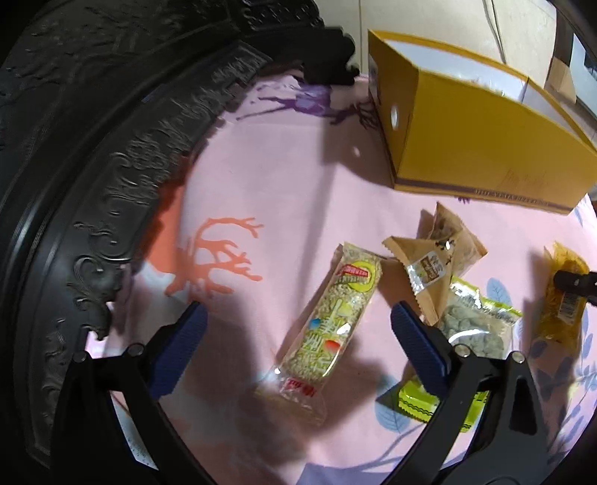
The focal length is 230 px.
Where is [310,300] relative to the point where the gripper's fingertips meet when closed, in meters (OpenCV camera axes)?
(0.009, 0.010, 0.031)

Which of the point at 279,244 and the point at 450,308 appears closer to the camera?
the point at 450,308

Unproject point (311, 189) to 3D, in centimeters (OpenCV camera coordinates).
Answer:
(1.3, -4.6, 21.6)

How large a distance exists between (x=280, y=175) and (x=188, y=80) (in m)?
0.166

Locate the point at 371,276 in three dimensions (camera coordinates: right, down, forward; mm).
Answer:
(48, 25, 142)

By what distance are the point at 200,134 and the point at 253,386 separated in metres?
0.223

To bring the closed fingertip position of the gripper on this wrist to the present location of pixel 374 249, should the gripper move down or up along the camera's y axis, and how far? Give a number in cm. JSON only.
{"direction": "up", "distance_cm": 2.6}

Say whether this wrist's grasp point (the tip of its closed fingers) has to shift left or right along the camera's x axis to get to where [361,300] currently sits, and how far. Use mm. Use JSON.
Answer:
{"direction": "right", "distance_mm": 40}

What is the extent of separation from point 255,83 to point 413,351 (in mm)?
453

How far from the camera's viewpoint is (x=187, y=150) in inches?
7.27

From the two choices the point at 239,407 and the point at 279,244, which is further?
the point at 279,244

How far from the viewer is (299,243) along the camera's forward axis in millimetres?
188

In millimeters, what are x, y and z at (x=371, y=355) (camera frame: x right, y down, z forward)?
(50, 80, 136)

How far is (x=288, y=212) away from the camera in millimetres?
205

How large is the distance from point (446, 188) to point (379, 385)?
182mm

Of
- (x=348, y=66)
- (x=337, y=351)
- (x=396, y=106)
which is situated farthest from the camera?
(x=348, y=66)

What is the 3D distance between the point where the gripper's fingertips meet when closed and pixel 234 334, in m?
0.053

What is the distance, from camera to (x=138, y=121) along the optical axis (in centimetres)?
15.3

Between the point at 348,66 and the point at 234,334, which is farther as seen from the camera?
the point at 348,66

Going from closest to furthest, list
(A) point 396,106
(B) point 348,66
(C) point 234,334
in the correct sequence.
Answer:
1. (C) point 234,334
2. (A) point 396,106
3. (B) point 348,66

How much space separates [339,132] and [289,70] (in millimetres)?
238

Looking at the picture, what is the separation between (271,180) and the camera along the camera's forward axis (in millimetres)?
229

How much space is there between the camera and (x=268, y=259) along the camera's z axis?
184 millimetres

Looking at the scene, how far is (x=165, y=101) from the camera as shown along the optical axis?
0.176 m

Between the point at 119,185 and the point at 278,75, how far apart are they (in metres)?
0.376

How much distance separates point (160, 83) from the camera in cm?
16.9

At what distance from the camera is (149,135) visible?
160 millimetres
